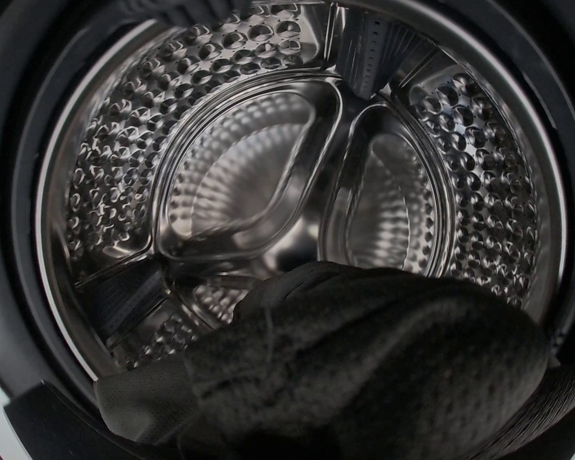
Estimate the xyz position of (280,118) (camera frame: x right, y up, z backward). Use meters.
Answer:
(-0.010, 0.135, -0.211)

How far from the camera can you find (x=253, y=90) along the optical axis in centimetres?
20.1

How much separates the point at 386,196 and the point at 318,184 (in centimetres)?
9.2

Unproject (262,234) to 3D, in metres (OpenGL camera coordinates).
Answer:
(-0.029, -0.006, -0.219)

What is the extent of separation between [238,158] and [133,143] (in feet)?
0.410

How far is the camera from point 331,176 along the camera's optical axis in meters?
0.204

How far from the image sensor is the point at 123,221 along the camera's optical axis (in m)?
0.201

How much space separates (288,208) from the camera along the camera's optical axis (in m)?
0.212

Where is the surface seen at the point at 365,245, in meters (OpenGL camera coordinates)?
(0.099, -0.020, -0.230)

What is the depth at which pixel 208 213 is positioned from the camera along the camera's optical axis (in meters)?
0.247

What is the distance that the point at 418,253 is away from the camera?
0.228 meters

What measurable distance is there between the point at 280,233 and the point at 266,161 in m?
0.087

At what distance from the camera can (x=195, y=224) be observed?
25.2cm

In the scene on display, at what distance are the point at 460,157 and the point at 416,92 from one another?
8.7 centimetres

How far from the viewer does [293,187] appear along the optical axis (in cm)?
21.0

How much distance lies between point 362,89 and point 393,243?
0.190 metres

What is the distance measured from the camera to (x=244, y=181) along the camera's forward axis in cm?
23.0

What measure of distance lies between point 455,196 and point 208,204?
32.1 centimetres
